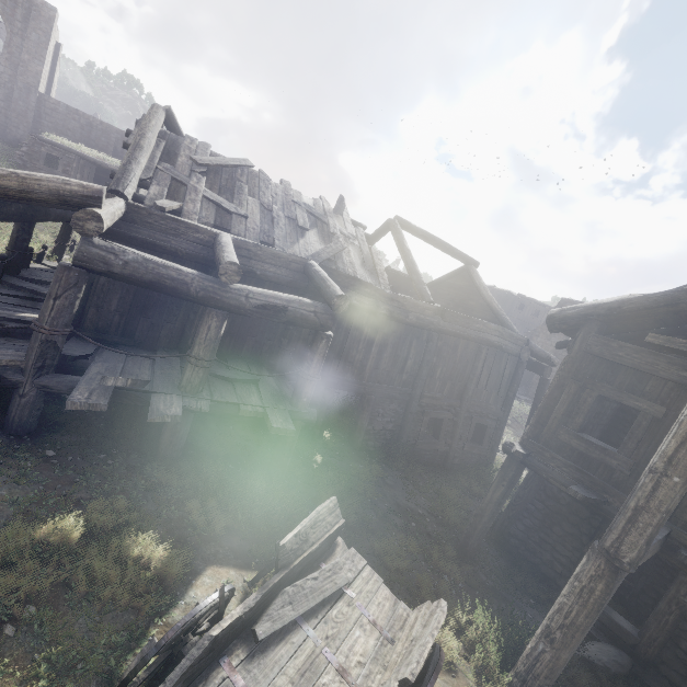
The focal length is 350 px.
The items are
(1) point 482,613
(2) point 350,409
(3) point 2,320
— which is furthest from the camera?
(2) point 350,409

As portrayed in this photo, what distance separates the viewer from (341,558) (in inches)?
200

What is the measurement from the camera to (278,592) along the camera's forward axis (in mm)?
4016

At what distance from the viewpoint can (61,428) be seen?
6225 millimetres

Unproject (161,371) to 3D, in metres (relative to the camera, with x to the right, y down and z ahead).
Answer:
(-3.68, 0.57, 7.11)

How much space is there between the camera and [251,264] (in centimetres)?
860

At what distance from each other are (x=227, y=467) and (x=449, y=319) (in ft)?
27.3

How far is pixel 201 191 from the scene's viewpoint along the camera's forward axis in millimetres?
9346

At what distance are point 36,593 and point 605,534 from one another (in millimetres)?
6747

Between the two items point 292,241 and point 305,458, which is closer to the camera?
point 305,458

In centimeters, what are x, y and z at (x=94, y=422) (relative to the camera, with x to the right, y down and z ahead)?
(-484, 153, 684)

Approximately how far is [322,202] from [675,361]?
10.9 meters

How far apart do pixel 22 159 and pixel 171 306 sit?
24.3 m

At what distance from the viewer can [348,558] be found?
5.14 m

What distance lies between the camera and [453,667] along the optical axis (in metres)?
5.17

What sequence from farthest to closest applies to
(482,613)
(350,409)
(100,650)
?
(350,409) > (482,613) > (100,650)

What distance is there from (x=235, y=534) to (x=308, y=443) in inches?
182

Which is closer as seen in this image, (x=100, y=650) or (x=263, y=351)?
(x=100, y=650)

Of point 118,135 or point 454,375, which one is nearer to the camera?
point 454,375

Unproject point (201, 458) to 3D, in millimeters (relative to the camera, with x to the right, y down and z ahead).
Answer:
(-2982, 2407, 7366)

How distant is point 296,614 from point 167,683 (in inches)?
55.8

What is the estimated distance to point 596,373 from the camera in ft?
23.7

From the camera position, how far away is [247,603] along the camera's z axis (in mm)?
3590
